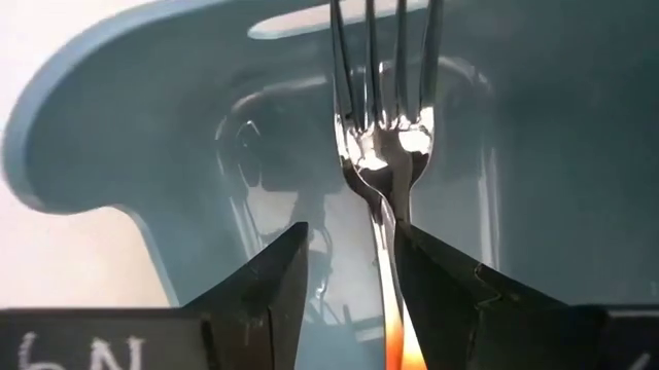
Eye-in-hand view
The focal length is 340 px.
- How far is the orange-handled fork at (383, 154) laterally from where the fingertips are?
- right by 1.2 cm
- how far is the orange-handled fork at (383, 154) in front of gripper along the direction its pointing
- about 3.3 cm
